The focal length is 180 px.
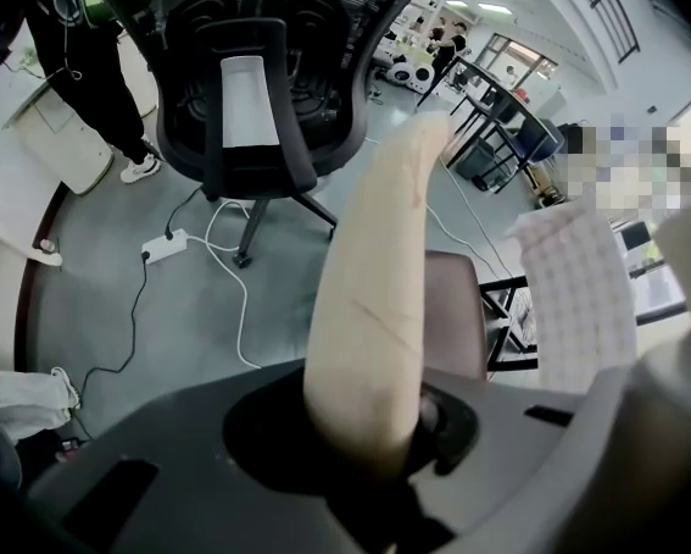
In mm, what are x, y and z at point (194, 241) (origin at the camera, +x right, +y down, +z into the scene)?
(-629, -142, 633)

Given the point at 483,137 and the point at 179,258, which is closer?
the point at 179,258

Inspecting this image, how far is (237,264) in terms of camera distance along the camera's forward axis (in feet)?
2.02

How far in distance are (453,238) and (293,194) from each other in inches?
37.37

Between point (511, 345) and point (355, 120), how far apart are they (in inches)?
55.63

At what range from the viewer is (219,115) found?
193mm

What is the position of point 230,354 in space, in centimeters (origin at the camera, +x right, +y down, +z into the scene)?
(-40.8, 28.0, 57.6)

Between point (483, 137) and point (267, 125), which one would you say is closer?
point (267, 125)

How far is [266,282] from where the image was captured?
0.67m

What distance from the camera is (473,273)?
393 millimetres

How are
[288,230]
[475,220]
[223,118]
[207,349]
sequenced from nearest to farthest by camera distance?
[223,118] → [207,349] → [288,230] → [475,220]

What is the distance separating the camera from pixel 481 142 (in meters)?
0.99

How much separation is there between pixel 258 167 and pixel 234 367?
2.094 ft

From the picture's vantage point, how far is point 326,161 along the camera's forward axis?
349mm

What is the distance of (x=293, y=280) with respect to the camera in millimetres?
696

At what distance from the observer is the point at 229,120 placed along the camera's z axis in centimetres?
20.5

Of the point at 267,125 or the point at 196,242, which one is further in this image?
the point at 196,242

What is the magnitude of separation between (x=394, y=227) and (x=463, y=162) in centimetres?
159.1

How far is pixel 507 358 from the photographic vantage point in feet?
2.83

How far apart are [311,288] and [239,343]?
334 mm

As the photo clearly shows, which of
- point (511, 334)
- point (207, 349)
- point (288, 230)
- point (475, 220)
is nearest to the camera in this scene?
point (207, 349)

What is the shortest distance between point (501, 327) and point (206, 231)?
1618 mm

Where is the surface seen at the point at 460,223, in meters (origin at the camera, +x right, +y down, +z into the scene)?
(0.728, -0.332, 1.022)
